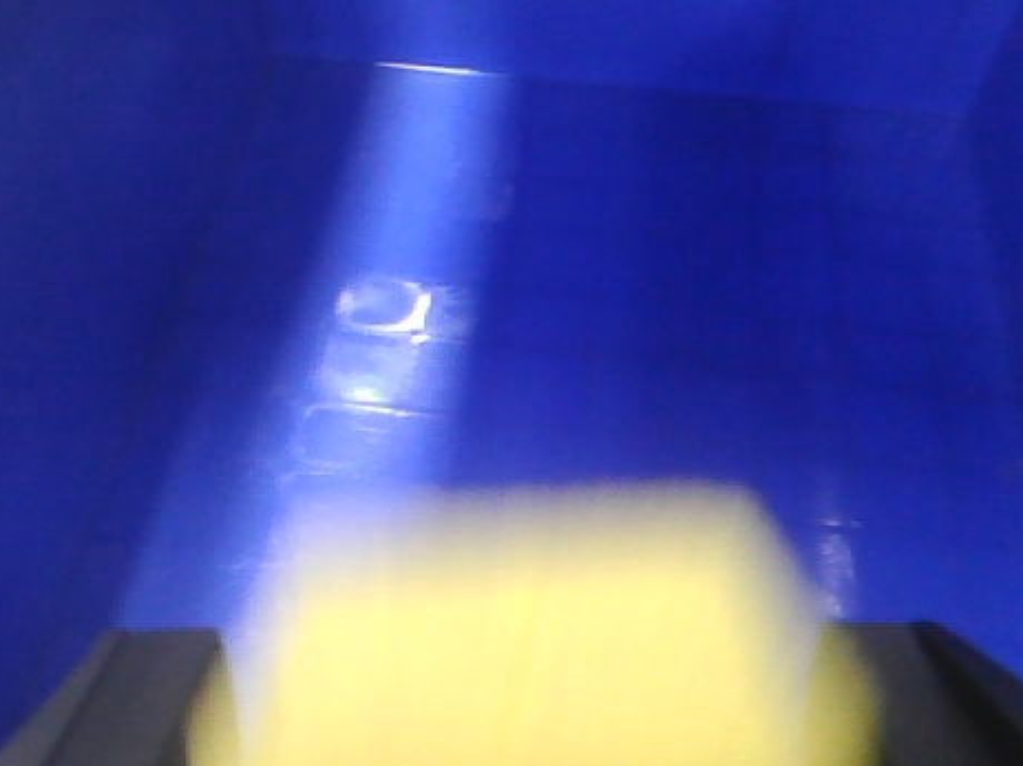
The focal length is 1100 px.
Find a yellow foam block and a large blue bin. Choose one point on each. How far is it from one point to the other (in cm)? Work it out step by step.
Yellow foam block: at (533, 751), depth ~ 9.5 cm
Large blue bin: at (204, 219), depth ~ 42.5 cm
Offset across the image ~ 15.4 cm
Depth offset = 42.5 - 9.5 = 33.0 cm
Total distance = sqrt(offset across the image**2 + depth offset**2) = sqrt(15.4**2 + 33.0**2) = 36.4 cm
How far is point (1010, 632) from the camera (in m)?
0.333
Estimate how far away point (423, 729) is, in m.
0.096
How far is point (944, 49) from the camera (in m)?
0.453
